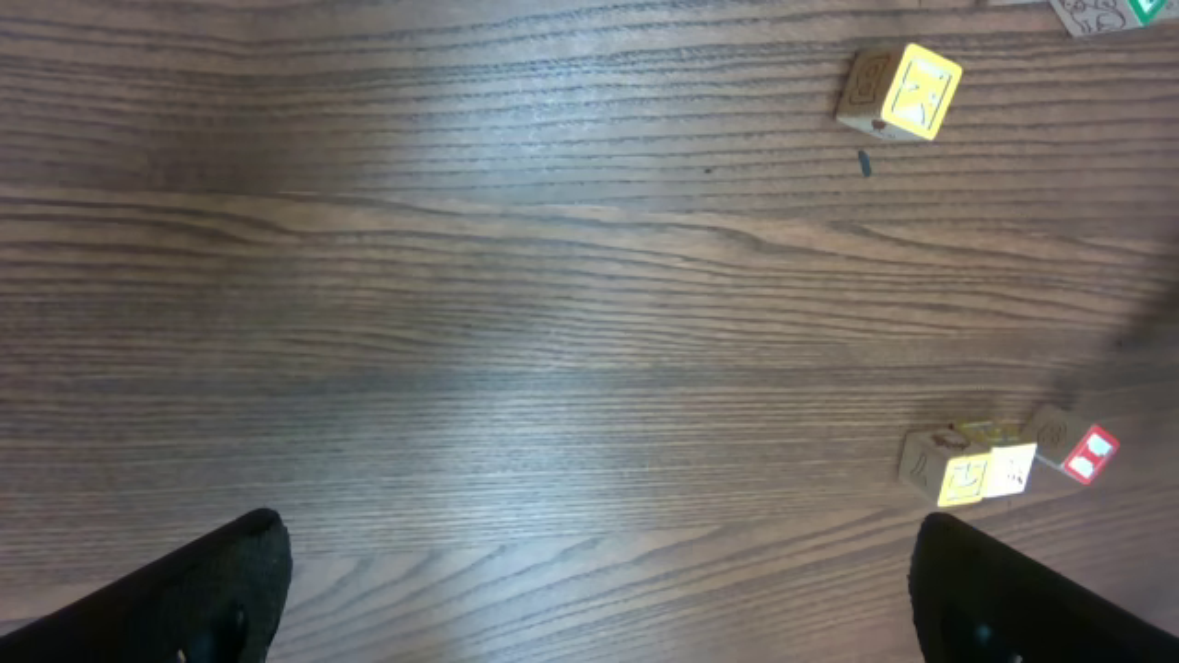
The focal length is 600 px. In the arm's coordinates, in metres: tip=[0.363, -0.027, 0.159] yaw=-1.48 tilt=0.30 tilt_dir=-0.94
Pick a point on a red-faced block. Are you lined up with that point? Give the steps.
Red-faced block: pixel (1078, 444)
Spot straight below the gripper: (488, 296)
Error right in the image: about 0.322 m
Error up in the image: about -0.096 m
Image right, in the arm's axes = (cos(yaw), sin(yaw)) = (cos(-1.48), sin(-1.48)) = (0.091, -0.996)
Image up, in the arm's axes = (-sin(yaw), cos(yaw)) = (0.996, 0.091)
Move = error right * image right + error up * image up = 0.322 * (0.091, -0.996) + (-0.096) * (0.996, 0.091) = (-0.066, -0.329) m
Target = tip + move = (0.363, -0.027) + (-0.066, -0.329) = (0.297, -0.356) m
Distance to move = sqrt((-0.066)^2 + (-0.329)^2) = 0.336 m
Lined up (within 0.02 m)? 0.336 >= 0.02, so no
